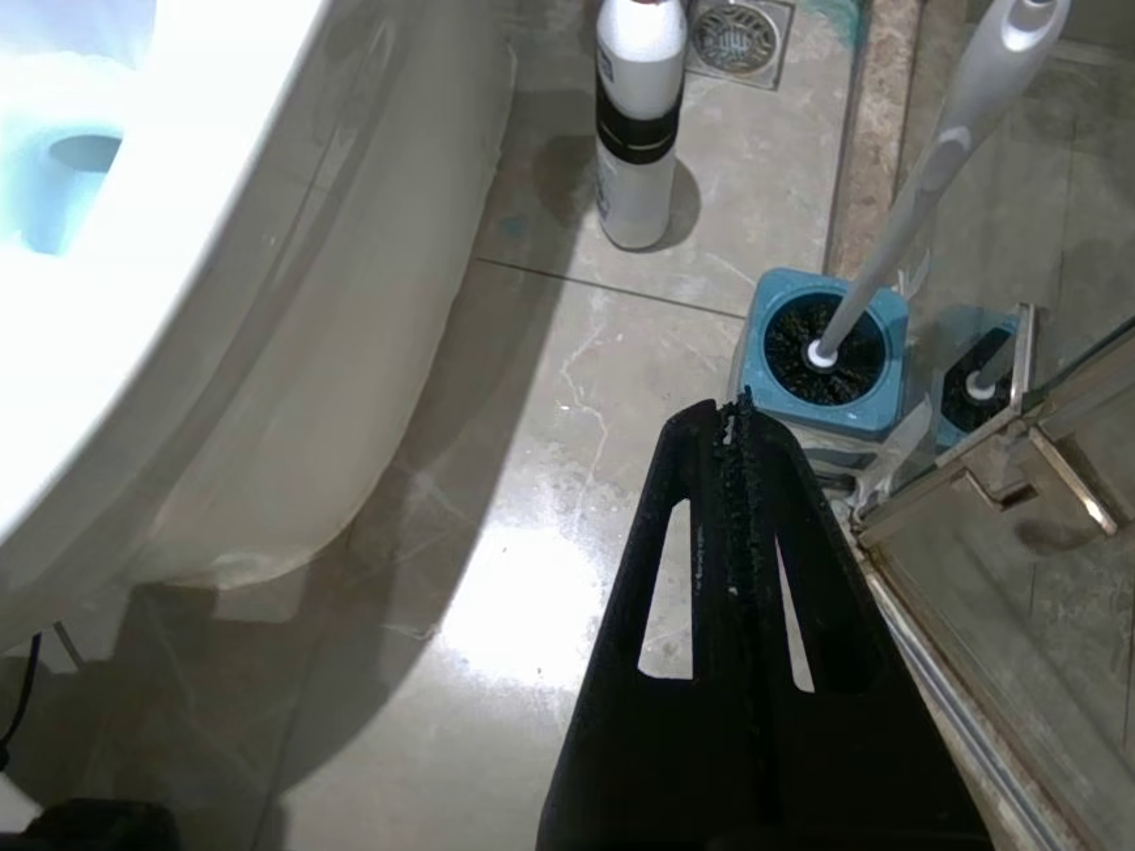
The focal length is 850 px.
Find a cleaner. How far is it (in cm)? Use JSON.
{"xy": [658, 56], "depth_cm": 51.7}
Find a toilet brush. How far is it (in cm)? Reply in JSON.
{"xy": [821, 370], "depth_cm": 53.0}
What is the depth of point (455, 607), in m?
0.64
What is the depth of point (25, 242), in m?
0.47
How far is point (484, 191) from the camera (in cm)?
70.3
